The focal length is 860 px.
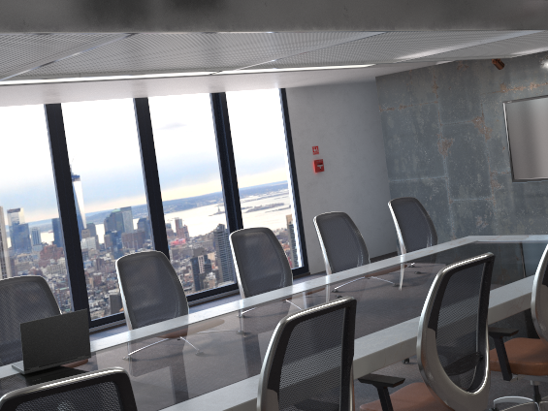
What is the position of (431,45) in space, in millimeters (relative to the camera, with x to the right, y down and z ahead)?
(1068, -1092, 5826)

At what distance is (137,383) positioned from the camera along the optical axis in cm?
404

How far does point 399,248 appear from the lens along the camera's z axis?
38.1 ft

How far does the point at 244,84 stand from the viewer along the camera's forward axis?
9.97 metres

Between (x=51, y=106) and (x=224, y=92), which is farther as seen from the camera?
(x=224, y=92)

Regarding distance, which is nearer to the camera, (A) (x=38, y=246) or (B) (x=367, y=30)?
(B) (x=367, y=30)

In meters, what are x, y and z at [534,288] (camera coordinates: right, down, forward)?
(1.34, 0.42, 4.43)

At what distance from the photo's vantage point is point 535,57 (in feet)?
31.9

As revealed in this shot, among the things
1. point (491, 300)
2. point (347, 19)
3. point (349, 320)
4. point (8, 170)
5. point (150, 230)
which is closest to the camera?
point (349, 320)

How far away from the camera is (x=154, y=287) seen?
5.84 metres

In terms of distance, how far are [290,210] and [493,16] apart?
6571 mm

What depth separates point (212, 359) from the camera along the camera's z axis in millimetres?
4332

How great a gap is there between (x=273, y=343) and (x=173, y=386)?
0.96 metres

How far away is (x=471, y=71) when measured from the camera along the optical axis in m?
10.4

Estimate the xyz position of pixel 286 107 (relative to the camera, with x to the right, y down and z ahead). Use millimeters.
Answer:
(170, -1331, 11579)

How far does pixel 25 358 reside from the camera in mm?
4489

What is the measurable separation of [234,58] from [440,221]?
6.49 metres

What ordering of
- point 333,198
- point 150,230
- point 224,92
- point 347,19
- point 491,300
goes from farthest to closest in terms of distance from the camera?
point 333,198 → point 224,92 → point 150,230 → point 491,300 → point 347,19

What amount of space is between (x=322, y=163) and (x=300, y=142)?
47 cm

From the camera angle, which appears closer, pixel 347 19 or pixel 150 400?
pixel 150 400

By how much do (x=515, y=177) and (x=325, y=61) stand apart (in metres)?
4.72

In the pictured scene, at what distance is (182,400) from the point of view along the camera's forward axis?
3651 millimetres

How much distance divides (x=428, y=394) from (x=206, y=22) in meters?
2.09
